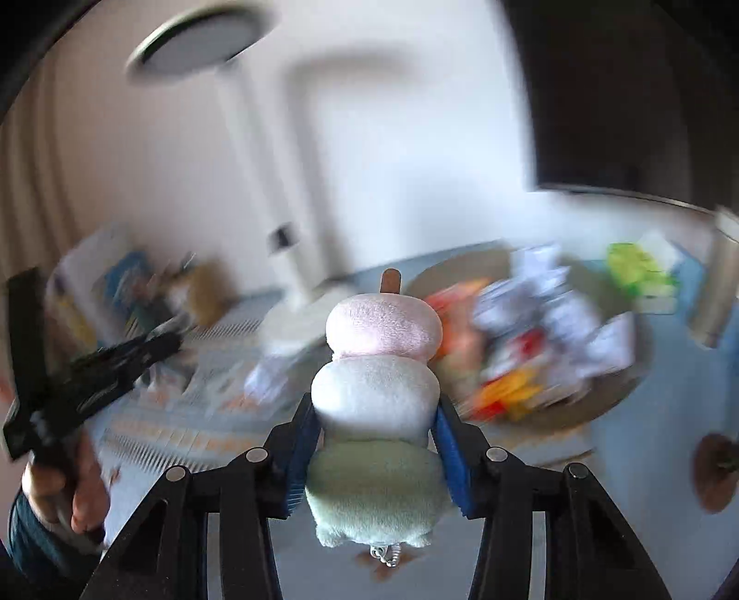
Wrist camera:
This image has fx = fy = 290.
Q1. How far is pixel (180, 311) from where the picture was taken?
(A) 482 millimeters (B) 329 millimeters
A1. (A)

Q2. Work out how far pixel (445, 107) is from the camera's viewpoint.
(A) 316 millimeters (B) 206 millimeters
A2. (A)

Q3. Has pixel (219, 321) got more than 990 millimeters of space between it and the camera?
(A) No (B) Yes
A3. (A)

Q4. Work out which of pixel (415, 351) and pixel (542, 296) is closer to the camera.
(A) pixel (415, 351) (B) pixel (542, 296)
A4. (A)

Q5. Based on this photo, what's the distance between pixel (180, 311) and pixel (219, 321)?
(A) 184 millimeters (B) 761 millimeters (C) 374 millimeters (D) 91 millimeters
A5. (D)

